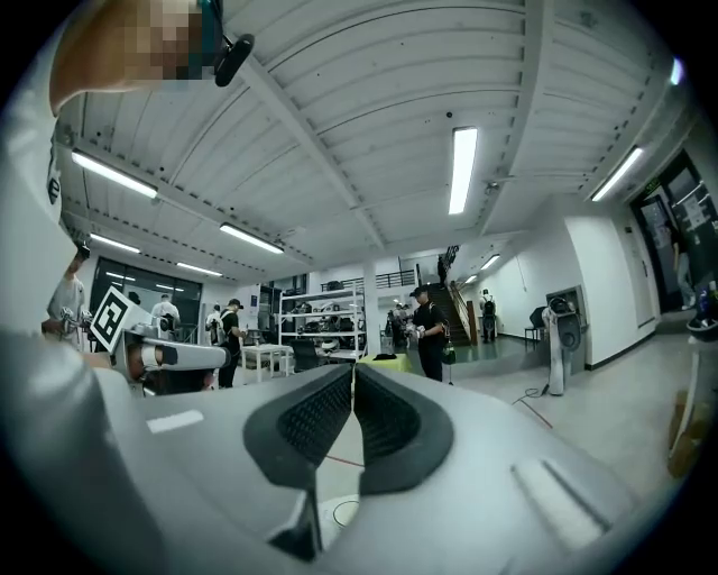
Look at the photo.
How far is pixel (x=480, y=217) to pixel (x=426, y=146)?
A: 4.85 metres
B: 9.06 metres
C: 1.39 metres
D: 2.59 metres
D
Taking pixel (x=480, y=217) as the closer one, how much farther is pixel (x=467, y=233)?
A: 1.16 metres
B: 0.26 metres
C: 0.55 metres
C
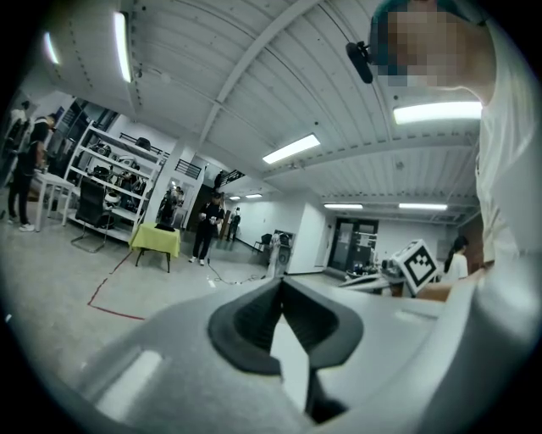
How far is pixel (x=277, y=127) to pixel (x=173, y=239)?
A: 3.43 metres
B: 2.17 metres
A
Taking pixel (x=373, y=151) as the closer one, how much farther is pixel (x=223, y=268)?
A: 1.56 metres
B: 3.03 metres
A
